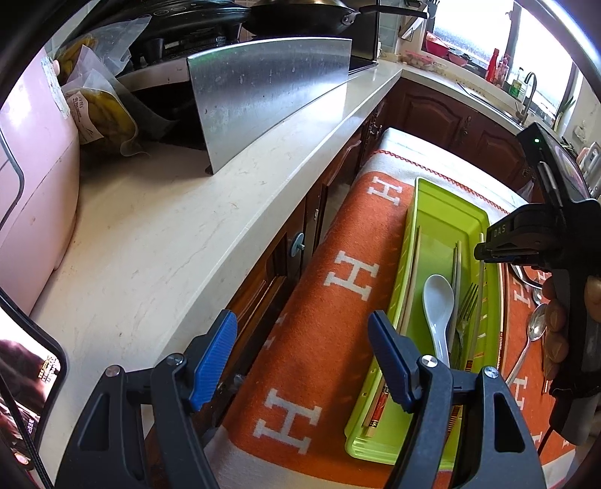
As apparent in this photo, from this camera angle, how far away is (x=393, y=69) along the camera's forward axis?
0.543 metres

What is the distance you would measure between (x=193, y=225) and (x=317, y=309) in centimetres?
12.9

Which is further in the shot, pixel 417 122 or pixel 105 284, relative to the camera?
pixel 417 122

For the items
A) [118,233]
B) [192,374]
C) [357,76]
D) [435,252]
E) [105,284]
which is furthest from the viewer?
[357,76]

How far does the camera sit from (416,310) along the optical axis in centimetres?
20.4

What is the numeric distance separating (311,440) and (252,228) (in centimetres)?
16.5

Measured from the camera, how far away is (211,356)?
0.273 feet

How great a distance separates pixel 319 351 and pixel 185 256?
5.13 inches

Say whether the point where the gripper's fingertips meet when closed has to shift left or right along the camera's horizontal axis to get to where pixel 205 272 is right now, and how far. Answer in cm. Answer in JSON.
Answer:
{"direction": "left", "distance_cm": 4.8}

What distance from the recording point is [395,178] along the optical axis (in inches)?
12.49

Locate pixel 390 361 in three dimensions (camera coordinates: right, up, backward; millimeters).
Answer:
(37, -42, -82)

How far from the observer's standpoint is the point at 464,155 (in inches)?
28.82

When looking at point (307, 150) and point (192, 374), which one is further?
point (307, 150)

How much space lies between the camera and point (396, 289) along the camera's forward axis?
0.619 ft

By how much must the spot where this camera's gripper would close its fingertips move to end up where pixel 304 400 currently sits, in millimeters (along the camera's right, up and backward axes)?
(4, -79, -29)

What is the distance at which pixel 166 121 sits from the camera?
155 millimetres

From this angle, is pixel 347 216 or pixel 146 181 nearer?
pixel 146 181

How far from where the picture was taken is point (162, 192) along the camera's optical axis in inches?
5.72

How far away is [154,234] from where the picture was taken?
0.409ft

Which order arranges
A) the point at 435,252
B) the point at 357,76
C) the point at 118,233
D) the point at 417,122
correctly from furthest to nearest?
the point at 417,122, the point at 357,76, the point at 435,252, the point at 118,233

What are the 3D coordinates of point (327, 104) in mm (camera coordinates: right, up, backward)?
(36, 191, -244)

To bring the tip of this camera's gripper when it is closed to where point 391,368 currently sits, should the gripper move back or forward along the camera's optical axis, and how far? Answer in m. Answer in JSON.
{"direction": "back", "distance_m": 0.051}

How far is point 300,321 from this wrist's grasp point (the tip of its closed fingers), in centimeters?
7.3

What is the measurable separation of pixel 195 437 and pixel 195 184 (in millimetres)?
153

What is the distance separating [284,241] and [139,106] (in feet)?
0.698

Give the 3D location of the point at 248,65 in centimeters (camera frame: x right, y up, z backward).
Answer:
(-3.7, 13.9, -12.3)

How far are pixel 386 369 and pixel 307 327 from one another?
0.115 meters
